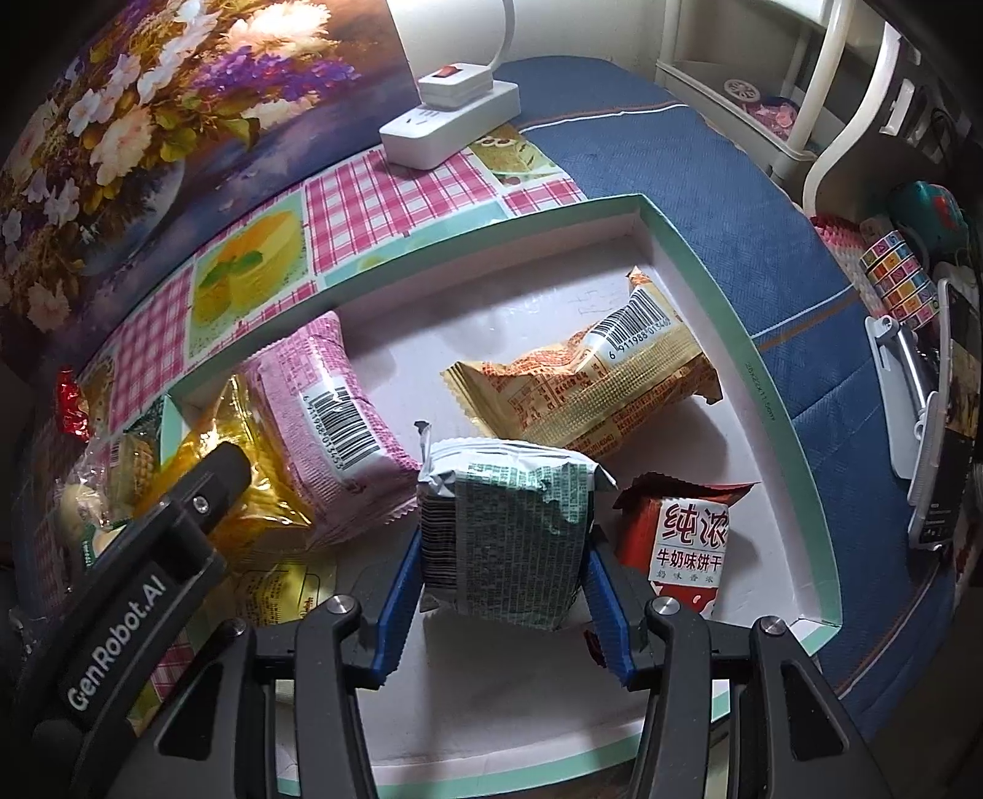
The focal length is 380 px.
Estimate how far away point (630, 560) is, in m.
0.122
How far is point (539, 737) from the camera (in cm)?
12.7
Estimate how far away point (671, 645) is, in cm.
6.2
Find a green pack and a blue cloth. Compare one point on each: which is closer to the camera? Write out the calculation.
Green pack: at (504, 542), depth ≈ 10.7 cm
Blue cloth: at (675, 160), depth ≈ 20.3 cm
Compare the depths: 10.7 < 20.3
Closer: green pack
